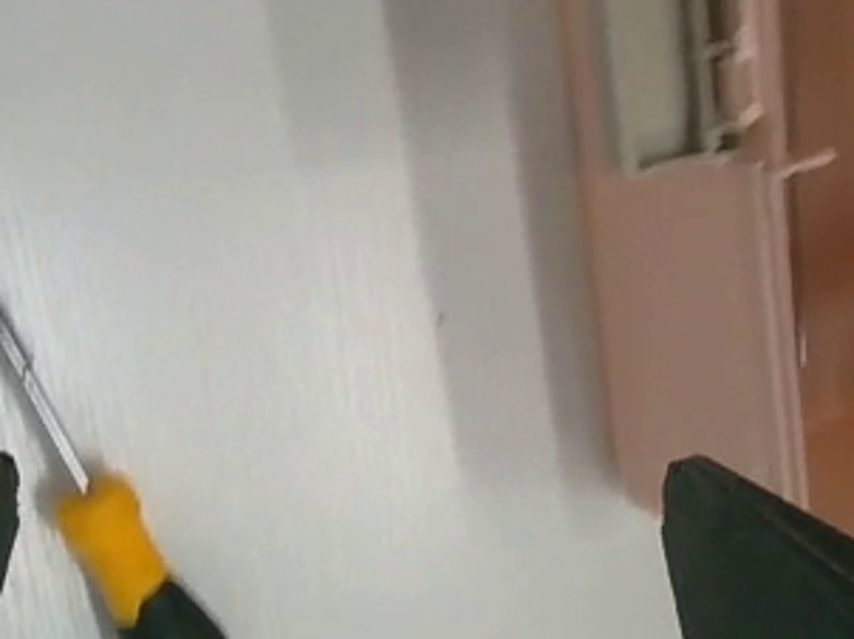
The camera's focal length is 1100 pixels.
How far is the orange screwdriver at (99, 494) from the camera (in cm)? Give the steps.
Physical span ≈ 2.4 cm
Edges: (55, 516), (126, 481)
Apparent span = √((126 − 55)² + (516 − 481)²) = 79 px
Depth = focal length × physical span / apparent span = 1100 × 2.4 / 79 = 33.4 cm
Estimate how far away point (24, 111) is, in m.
0.331
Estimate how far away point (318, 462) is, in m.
0.401
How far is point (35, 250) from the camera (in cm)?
33.8
